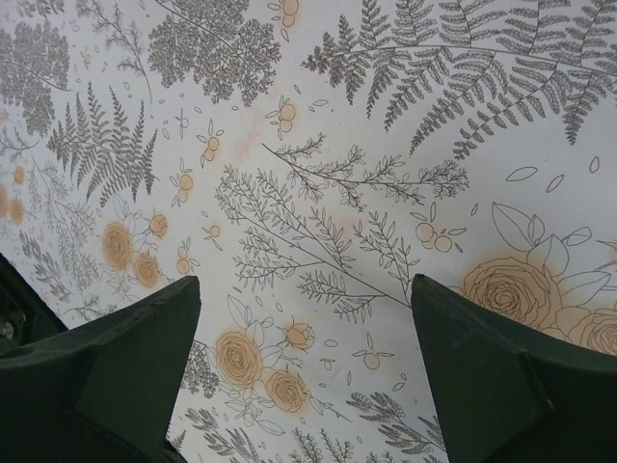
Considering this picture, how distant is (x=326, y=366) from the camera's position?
22.3 centimetres

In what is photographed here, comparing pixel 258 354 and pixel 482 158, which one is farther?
pixel 258 354

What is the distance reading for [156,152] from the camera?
0.283 m

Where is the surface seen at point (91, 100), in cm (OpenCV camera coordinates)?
(-18.5, -11.5, 31.9)

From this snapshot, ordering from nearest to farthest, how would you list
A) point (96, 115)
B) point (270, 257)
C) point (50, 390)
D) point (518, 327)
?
point (50, 390) < point (518, 327) < point (270, 257) < point (96, 115)

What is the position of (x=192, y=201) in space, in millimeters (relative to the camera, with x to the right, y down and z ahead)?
(-82, -24, 268)

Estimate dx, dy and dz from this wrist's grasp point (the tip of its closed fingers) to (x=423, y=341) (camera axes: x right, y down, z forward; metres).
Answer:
(0.042, 0.018, -0.017)

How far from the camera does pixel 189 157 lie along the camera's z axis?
0.873 feet

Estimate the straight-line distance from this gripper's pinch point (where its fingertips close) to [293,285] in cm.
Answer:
8.2

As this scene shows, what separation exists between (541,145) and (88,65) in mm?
344

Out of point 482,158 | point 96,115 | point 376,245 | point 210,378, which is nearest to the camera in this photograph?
point 482,158

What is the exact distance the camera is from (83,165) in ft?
1.089

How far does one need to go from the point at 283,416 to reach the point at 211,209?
144 millimetres

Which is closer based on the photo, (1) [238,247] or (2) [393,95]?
(2) [393,95]

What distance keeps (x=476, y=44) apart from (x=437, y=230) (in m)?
0.086

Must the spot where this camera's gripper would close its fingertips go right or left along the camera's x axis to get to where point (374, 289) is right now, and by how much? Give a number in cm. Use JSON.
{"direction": "right", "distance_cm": 3.7}

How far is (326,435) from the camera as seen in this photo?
0.227m

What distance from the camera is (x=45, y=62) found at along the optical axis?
350 mm

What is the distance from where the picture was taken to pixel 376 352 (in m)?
0.207

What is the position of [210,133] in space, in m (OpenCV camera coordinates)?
(-0.066, -0.069, 0.255)

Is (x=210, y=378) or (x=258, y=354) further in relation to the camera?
(x=210, y=378)

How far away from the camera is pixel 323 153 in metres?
0.213

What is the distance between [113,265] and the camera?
1.051 ft

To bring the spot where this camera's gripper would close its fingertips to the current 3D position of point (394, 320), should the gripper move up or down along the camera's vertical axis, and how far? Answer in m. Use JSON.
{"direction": "down", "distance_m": 0.026}

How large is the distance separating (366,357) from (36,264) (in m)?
0.363

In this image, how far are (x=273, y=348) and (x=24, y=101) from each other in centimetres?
35.9

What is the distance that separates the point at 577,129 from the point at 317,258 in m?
0.137
